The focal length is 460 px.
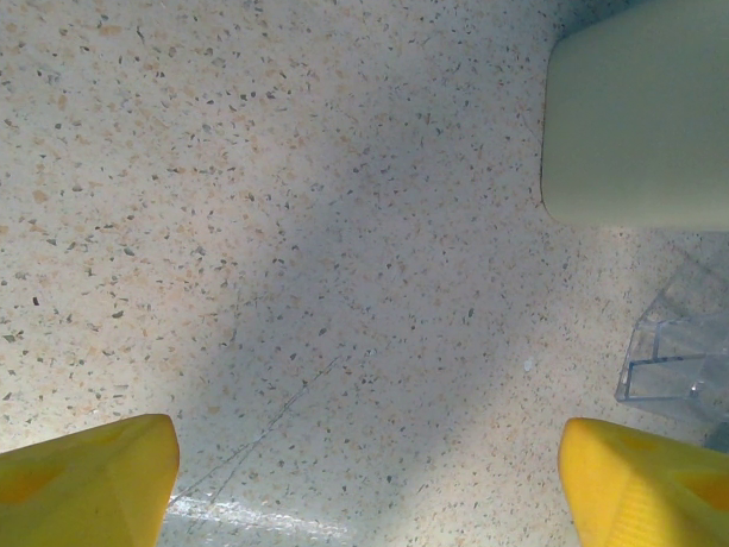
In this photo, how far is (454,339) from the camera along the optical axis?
0.271 meters

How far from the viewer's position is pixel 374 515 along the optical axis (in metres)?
0.256

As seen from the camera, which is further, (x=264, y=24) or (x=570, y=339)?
(x=570, y=339)

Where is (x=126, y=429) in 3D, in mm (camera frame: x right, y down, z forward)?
(-42, 28, 82)

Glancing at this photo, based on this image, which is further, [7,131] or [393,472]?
[393,472]

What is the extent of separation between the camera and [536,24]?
0.278 meters

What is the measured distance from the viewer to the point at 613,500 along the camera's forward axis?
0.075 m

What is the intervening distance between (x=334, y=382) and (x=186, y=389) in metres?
0.072

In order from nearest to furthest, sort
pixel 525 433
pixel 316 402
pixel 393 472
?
pixel 316 402
pixel 393 472
pixel 525 433

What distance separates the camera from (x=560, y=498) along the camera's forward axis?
332 mm

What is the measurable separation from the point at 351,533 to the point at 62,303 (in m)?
0.185

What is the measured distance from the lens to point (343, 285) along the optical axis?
23.4 cm

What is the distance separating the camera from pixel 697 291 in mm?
394

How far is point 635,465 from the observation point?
0.231 ft

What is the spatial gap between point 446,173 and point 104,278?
17.7 centimetres

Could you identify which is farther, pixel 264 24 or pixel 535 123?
pixel 535 123

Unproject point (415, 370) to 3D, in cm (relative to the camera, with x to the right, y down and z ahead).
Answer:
(2.9, 5.4, 26.0)

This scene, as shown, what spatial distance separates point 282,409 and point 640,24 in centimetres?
26.4

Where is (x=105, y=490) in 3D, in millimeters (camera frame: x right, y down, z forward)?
(-40, 34, 71)

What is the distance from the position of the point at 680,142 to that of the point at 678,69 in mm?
34

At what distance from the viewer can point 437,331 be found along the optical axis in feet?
0.867

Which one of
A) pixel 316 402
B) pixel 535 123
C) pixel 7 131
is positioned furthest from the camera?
pixel 535 123
